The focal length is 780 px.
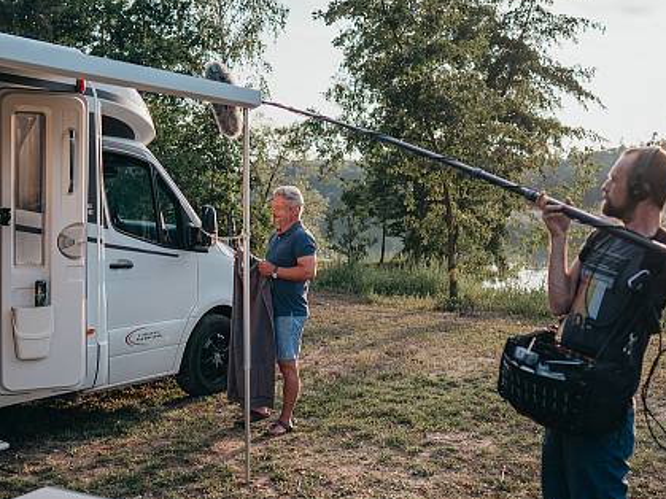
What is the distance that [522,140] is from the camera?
1515cm

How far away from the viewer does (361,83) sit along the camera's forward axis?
14.5m

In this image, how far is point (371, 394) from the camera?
645 cm

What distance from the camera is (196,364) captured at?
6.05m

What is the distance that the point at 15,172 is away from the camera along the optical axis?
178 inches

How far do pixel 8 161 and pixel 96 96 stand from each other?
0.66 meters

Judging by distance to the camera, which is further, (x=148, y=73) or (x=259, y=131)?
(x=259, y=131)

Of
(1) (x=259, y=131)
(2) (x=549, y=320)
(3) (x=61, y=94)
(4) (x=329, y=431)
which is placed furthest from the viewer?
(1) (x=259, y=131)

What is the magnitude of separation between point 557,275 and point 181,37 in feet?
48.1

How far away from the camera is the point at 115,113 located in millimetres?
5324

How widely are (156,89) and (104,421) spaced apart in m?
2.84

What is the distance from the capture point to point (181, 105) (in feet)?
53.9

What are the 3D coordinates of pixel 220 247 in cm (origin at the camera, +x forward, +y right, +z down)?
(620, -90, -2)

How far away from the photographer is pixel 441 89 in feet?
42.7

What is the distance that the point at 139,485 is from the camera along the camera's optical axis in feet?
14.3

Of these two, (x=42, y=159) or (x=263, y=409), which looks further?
(x=263, y=409)

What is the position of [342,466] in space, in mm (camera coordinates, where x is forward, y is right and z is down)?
(4761, 55, 1322)

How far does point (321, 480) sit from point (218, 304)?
2.06 m

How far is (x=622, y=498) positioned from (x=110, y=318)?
3648mm

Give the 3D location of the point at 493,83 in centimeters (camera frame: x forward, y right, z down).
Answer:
(2268, 457, -475)

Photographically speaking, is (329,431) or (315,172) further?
(315,172)

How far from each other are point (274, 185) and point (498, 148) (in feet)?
25.5

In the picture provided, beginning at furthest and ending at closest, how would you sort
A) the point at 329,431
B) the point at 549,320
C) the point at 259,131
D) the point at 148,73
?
the point at 259,131, the point at 549,320, the point at 329,431, the point at 148,73
